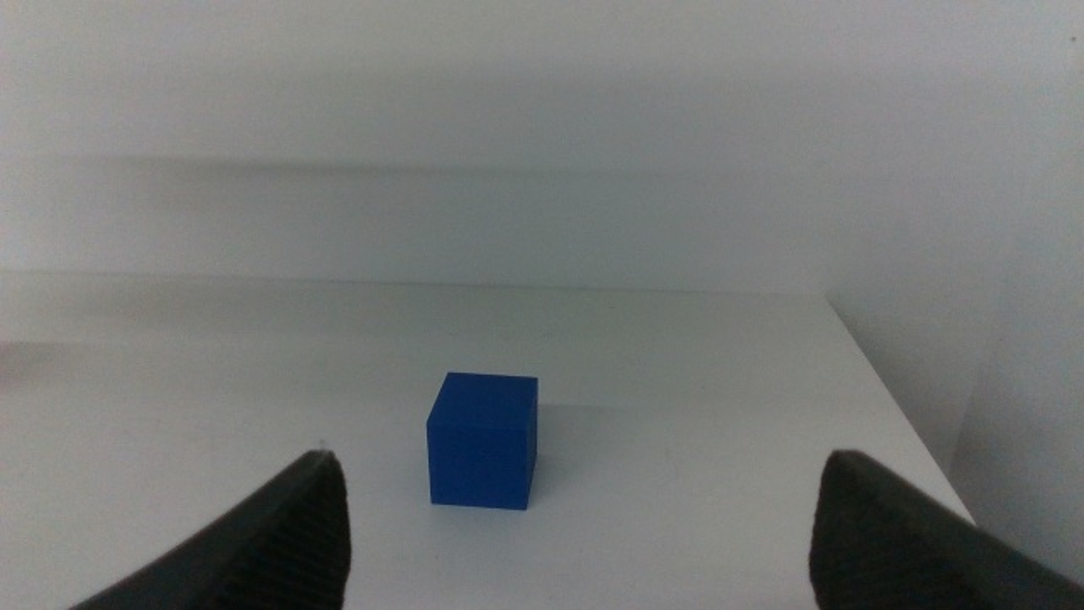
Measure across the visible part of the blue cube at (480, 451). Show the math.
Physical size ≈ 6.8 cm
Edges: (477, 505), (485, 375)
Size in pixels = √((485 − 477)² + (505 − 375)²) = 130 px
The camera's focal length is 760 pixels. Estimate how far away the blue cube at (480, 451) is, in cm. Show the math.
Depth = focal length × physical size ÷ size in pixels = 760 × 6.8 ÷ 130 = 39.8 cm
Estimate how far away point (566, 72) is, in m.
0.589
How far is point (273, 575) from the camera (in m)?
0.091
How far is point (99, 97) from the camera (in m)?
0.608
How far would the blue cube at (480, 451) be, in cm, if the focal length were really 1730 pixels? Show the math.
Depth = focal length × physical size ÷ size in pixels = 1730 × 6.8 ÷ 130 = 90.5 cm
